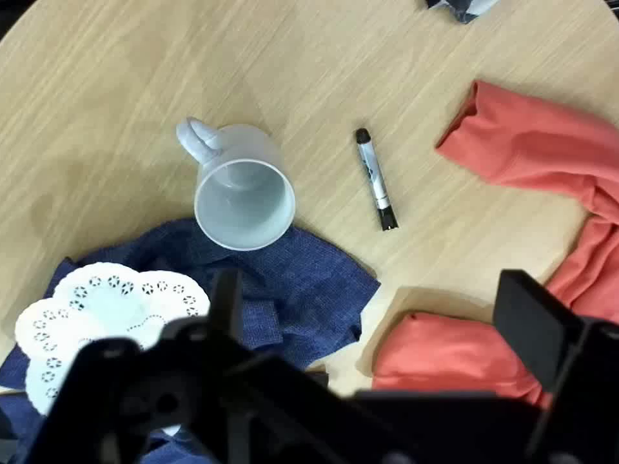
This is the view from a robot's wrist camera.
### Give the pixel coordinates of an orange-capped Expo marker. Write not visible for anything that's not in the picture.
not visible

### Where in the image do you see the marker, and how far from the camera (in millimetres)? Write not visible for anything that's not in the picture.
(374, 179), 543 mm

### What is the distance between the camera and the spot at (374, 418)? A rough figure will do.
79 mm

